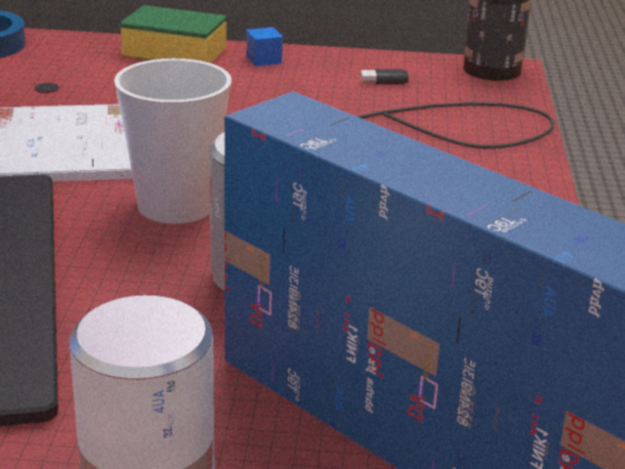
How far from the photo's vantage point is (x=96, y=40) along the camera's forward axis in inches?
50.91

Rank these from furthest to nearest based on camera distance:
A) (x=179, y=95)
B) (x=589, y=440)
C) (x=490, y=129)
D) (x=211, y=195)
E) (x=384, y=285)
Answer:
(x=490, y=129) → (x=179, y=95) → (x=211, y=195) → (x=384, y=285) → (x=589, y=440)

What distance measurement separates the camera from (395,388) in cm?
65.2

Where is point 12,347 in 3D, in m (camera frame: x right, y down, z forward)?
(-0.196, 0.074, 0.749)

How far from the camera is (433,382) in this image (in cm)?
62.8

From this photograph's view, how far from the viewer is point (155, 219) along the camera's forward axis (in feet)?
3.05

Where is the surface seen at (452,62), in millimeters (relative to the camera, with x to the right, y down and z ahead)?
(155, -191, 1272)

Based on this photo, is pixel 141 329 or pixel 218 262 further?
pixel 218 262

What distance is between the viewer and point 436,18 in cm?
152.3

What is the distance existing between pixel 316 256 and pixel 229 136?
9.0 cm

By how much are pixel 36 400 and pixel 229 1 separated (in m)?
0.93

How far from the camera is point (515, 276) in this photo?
0.56 meters

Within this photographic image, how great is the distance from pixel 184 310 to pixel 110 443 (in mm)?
79

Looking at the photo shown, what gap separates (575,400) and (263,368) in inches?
9.34

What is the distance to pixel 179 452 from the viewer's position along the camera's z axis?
0.60m

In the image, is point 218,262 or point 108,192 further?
point 108,192

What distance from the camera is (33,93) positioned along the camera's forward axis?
1153 millimetres
